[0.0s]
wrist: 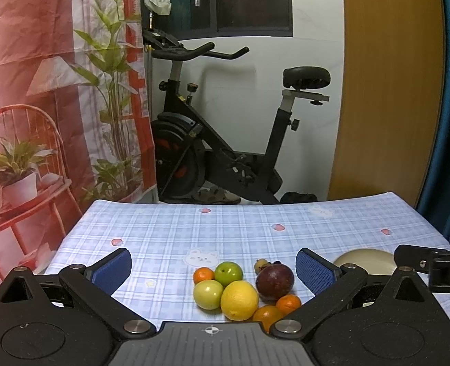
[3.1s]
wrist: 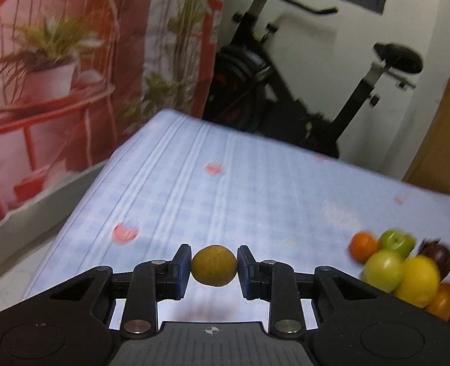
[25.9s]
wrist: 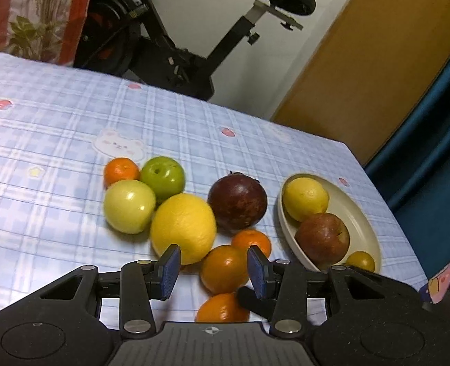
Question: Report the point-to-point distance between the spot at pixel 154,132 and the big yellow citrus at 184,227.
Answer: 18.5 centimetres

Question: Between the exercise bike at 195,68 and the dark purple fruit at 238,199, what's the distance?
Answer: 89.8 centimetres

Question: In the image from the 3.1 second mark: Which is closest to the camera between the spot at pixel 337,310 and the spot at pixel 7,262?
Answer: the spot at pixel 337,310

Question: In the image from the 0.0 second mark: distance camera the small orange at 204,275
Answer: 38.8 centimetres

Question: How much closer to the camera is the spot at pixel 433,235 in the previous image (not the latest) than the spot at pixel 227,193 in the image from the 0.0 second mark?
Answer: 111.2 centimetres

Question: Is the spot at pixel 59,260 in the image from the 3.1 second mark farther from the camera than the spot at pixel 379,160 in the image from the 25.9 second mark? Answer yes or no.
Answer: no

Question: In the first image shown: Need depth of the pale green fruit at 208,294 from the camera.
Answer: 34.7 centimetres

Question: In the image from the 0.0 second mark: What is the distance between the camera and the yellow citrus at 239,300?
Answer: 32.6 centimetres

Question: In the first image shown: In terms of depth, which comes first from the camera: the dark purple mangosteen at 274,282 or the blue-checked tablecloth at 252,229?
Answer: the dark purple mangosteen

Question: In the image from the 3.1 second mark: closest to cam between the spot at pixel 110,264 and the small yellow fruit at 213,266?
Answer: the small yellow fruit at 213,266

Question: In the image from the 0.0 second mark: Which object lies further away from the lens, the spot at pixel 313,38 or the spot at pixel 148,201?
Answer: the spot at pixel 148,201

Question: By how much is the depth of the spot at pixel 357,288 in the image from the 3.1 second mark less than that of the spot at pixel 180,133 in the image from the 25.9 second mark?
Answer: 27.5 centimetres

